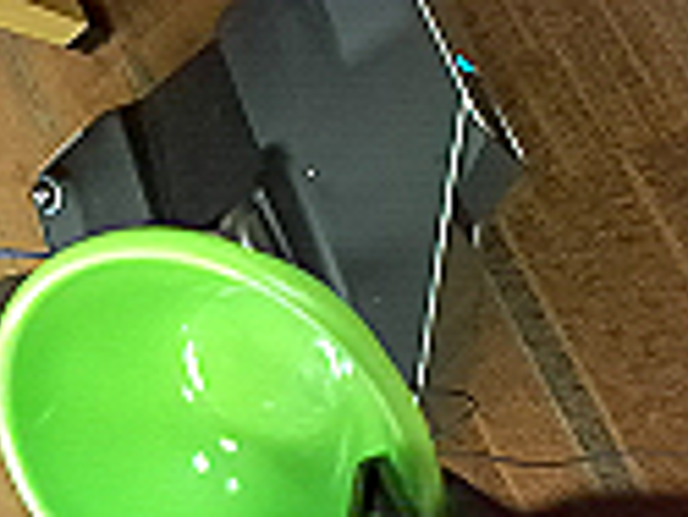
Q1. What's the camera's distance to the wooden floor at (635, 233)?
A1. approx. 69.9 cm

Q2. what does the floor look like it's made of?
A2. wood or wood-look planks

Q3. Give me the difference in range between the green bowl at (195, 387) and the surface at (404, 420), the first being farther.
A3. approx. 4.7 cm

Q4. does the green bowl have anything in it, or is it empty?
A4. looks empty

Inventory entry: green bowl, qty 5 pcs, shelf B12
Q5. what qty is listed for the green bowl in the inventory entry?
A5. 5 pcs

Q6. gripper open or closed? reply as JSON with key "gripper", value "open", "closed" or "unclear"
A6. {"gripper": "unclear"}

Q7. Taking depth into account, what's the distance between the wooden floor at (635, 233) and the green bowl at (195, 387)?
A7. approx. 69.9 cm

